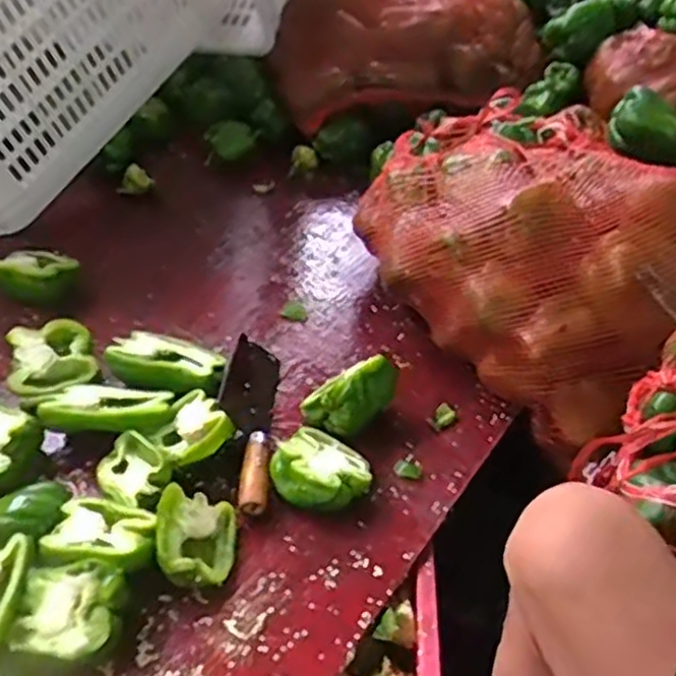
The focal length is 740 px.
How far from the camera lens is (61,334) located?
815 millimetres

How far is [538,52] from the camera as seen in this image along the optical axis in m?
1.207

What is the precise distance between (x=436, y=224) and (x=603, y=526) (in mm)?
432

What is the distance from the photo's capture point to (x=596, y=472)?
2.037 feet

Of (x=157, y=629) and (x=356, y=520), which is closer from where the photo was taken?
(x=157, y=629)

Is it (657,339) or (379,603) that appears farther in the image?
(657,339)

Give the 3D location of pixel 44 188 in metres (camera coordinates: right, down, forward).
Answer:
(-0.386, -0.195, 1.030)

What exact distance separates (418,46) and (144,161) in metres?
0.448

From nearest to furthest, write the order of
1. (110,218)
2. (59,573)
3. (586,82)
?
(59,573), (110,218), (586,82)

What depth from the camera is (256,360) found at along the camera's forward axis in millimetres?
832

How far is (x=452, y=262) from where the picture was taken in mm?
775

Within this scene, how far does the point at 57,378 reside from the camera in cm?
80.1

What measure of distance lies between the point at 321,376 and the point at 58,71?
0.516 metres

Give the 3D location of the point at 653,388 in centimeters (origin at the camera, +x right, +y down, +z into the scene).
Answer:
(27.6, 4.4, 63.1)

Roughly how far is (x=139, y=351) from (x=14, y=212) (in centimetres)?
33.4

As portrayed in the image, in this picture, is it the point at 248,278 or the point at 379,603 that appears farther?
the point at 248,278

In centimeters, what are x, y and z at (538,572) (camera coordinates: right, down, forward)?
(12.7, 14.9, 45.4)

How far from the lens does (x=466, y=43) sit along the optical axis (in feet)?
3.894

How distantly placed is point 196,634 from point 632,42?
110.3 cm

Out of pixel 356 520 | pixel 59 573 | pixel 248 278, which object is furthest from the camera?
pixel 248 278

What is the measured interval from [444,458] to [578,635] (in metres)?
0.328

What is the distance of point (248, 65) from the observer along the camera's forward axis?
123.9 centimetres

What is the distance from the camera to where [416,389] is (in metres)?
0.831
